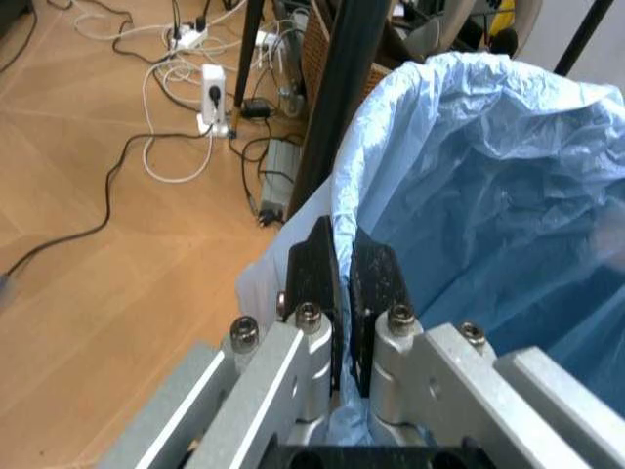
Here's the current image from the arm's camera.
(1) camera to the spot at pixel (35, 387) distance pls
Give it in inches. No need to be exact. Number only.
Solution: 21
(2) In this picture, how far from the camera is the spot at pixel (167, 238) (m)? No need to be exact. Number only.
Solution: 0.79
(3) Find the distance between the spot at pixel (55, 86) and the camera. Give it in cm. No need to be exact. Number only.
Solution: 101
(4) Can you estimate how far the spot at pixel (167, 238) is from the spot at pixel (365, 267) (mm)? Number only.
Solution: 791
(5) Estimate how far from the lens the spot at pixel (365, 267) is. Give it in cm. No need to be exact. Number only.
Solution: 9
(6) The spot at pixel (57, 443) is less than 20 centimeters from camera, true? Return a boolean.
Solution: False
